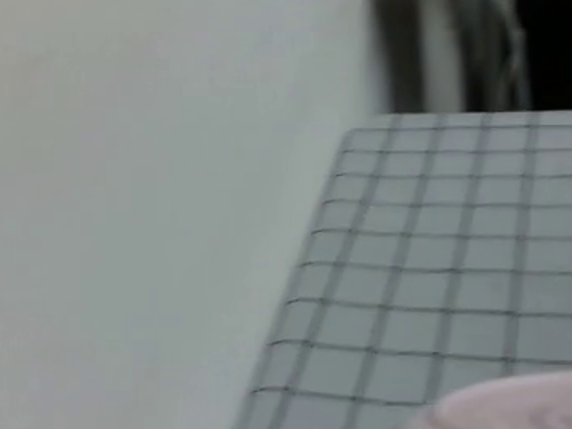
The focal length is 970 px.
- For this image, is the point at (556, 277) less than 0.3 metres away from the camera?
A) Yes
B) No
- B) No
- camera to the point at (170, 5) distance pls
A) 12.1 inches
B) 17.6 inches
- B) 17.6 inches
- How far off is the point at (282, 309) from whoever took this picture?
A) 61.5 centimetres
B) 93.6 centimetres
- A) 61.5 centimetres
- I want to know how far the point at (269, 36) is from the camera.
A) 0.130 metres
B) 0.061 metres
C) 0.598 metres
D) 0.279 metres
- C) 0.598 metres
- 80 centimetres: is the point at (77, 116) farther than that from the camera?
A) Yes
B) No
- B) No
